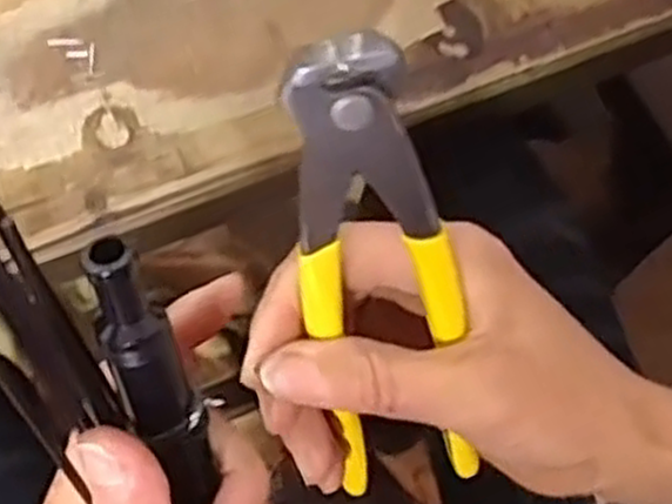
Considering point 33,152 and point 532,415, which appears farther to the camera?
point 33,152

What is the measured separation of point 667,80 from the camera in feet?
3.262

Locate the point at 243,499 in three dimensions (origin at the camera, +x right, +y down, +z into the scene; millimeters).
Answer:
(-28, 72, 273)

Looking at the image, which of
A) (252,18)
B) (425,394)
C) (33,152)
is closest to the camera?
(425,394)

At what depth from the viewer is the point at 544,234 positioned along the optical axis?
0.462m

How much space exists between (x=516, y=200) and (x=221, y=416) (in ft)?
0.743

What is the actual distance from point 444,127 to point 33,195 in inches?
7.58

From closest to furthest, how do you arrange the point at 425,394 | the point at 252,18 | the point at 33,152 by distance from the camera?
the point at 425,394, the point at 33,152, the point at 252,18

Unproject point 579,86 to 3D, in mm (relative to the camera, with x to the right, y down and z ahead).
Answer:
(281, -194, 1079)

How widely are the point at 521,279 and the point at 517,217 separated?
17.3cm

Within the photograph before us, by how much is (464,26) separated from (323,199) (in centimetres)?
22.5

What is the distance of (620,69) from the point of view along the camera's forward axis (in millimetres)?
1034

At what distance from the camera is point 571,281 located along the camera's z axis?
0.461 meters

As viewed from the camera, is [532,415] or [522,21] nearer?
[532,415]

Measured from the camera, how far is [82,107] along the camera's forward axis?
1.336 ft

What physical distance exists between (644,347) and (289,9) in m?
0.488

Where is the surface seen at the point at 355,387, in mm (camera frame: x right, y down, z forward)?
(5, 37, 260)

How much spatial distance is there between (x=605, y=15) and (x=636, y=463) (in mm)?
246

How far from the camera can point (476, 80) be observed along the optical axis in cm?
43.1

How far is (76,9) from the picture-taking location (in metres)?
0.426

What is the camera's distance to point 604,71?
1052mm

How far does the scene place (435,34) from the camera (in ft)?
1.434

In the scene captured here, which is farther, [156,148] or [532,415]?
[156,148]
